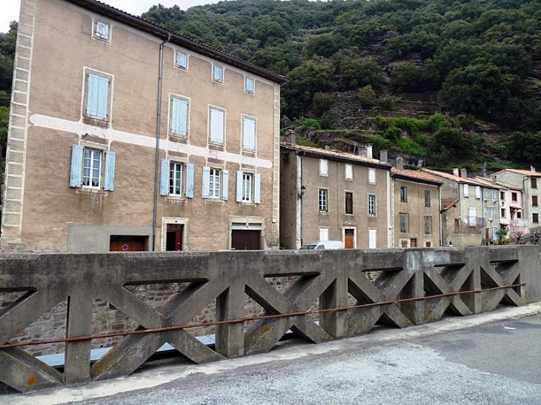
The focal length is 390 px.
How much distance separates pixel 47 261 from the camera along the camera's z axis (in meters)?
4.00

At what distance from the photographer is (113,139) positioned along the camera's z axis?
55.6 ft

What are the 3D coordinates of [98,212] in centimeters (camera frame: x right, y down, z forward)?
(-712, 43, 1622)

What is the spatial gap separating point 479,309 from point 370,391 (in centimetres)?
531

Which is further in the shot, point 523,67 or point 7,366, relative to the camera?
point 523,67

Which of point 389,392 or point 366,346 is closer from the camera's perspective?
point 389,392

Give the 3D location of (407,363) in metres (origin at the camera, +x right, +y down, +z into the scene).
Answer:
(1.80, 2.12, 5.12)

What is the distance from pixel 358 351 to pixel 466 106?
81.8 m

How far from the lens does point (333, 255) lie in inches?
239

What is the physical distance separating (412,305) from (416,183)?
29.1m

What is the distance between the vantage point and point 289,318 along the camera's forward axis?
5617 mm

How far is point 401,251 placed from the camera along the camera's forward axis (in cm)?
688

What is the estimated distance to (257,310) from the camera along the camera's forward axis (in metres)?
13.9

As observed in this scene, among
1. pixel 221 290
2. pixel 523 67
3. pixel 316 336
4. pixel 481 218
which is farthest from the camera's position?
pixel 523 67

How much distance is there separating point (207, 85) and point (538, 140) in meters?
63.8

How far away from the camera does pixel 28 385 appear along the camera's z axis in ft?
12.7

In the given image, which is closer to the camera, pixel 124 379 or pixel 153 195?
pixel 124 379

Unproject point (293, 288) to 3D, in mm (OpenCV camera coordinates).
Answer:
(356, 1353, 6148)

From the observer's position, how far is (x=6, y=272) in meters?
3.78

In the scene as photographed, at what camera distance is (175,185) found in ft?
61.4

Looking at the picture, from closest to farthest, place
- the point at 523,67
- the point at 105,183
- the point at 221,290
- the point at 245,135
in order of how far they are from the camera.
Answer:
the point at 221,290
the point at 105,183
the point at 245,135
the point at 523,67

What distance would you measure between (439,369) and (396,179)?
94.6 ft

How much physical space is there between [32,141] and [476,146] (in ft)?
224
